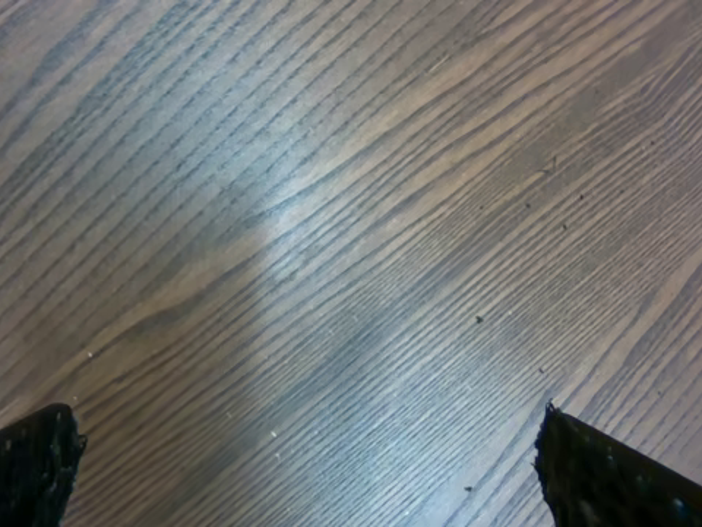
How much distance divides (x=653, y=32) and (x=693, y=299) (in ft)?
0.469

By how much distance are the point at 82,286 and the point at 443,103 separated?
18.1 cm

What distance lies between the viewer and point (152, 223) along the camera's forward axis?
19.6 cm

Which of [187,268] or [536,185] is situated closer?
[187,268]

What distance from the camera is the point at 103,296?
19.3 centimetres

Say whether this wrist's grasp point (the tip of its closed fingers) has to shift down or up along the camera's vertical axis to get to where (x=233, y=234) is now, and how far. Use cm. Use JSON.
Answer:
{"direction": "up", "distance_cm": 4.6}

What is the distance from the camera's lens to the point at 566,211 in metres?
0.248

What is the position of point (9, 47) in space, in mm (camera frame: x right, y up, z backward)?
(-135, 86, -177)

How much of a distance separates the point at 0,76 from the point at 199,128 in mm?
79

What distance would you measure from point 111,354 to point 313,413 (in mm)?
94

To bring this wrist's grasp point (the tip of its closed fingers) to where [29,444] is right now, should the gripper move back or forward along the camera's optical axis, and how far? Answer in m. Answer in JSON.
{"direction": "back", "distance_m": 0.020}

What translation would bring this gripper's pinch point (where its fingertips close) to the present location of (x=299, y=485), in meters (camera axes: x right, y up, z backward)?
(-0.016, -0.071, -0.127)

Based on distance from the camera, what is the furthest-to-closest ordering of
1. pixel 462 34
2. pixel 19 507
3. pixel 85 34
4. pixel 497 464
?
1. pixel 497 464
2. pixel 462 34
3. pixel 85 34
4. pixel 19 507

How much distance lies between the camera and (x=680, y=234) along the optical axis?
0.268m

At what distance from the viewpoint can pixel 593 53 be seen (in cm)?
24.5

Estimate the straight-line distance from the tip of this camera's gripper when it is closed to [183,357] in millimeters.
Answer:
127

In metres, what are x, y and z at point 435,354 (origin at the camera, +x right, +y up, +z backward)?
(0.040, -0.045, -0.235)

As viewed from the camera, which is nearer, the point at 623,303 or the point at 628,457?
the point at 628,457

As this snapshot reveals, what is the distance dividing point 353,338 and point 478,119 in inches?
4.74

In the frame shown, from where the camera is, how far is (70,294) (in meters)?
0.189

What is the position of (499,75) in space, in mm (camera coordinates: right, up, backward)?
(71, 90, -233)

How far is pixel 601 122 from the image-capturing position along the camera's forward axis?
0.249 meters

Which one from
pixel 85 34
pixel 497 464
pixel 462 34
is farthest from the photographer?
pixel 497 464

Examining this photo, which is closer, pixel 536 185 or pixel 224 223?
pixel 224 223

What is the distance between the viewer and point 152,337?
19.9 cm

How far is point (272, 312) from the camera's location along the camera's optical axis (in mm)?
213

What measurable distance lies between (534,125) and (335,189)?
0.105 m
